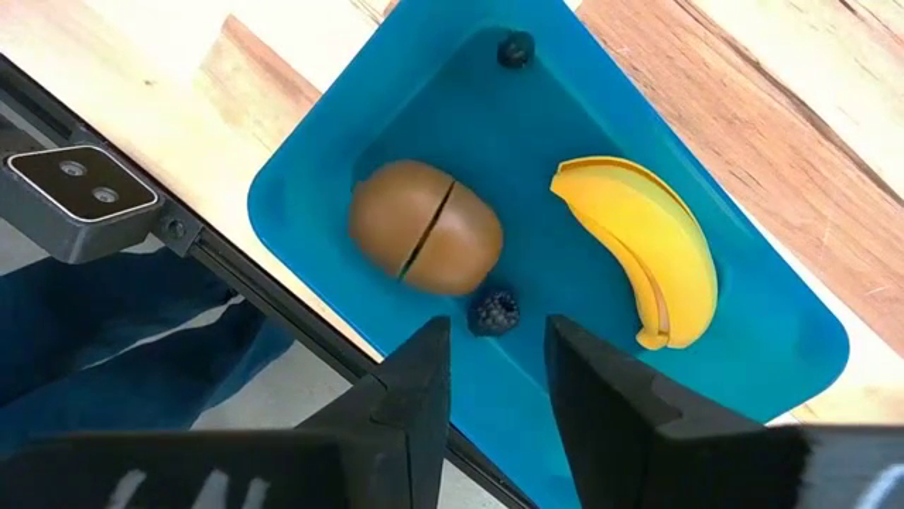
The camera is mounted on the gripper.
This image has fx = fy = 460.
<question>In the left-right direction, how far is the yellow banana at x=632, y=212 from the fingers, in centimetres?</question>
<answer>5.5 centimetres right</answer>
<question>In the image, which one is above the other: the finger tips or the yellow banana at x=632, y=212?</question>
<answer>the yellow banana at x=632, y=212</answer>
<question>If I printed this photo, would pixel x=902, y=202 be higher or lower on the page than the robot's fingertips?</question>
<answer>higher</answer>
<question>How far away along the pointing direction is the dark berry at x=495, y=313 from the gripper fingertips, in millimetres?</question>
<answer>approximately 93 millimetres</answer>
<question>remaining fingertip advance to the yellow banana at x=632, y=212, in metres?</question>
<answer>approximately 0.075 metres</answer>
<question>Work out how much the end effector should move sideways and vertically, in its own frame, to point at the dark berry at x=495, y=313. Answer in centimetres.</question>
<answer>0.5 centimetres right; 4.4 centimetres down</answer>
